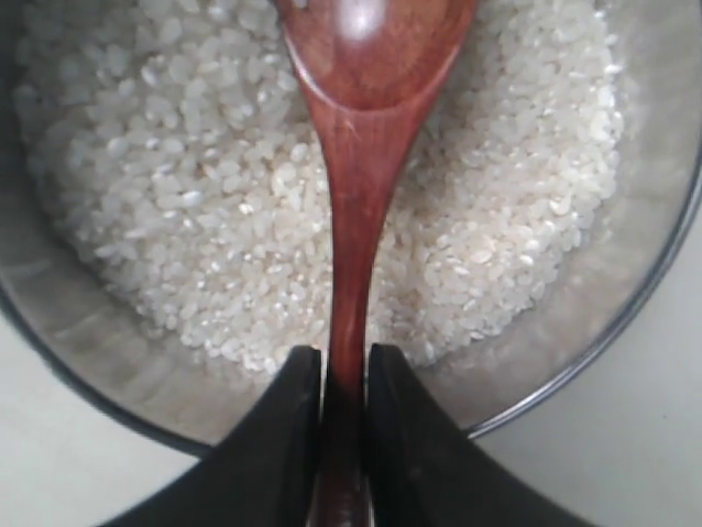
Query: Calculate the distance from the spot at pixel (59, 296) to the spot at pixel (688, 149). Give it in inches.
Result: 5.2 in.
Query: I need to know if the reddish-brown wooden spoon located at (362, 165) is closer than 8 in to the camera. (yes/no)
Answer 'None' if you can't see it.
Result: Yes.
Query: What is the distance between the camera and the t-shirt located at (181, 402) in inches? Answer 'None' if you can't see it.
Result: None
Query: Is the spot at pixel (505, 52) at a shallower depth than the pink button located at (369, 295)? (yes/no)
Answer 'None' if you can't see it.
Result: None
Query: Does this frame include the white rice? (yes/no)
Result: Yes.
